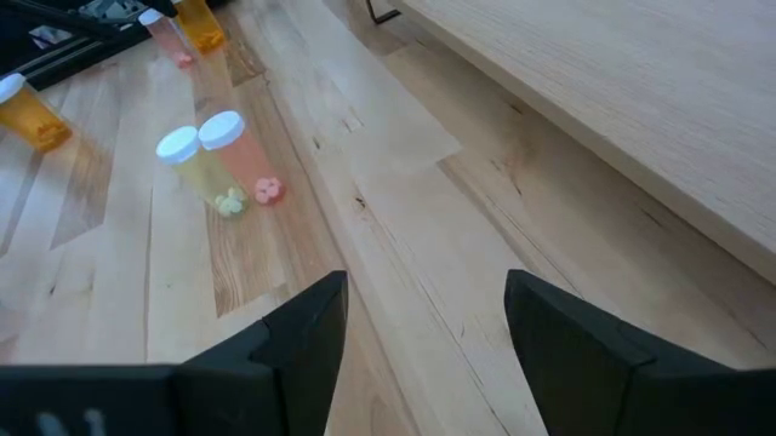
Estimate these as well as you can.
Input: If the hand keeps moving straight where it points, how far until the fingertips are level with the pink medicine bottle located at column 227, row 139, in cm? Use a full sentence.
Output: The approach-axis offset between the TCP and the pink medicine bottle located at column 227, row 139 is 12.9 cm.
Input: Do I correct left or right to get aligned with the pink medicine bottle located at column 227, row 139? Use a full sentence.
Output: To line up with the pink medicine bottle located at column 227, row 139, the gripper must shift left.
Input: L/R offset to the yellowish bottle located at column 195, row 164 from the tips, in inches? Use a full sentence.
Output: Lining my fingers up with the yellowish bottle located at column 195, row 164 takes a sideways move of 5.2 in left.
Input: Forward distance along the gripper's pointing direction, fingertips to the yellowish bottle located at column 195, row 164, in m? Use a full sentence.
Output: The approach-axis offset between the TCP and the yellowish bottle located at column 195, row 164 is 0.139 m.
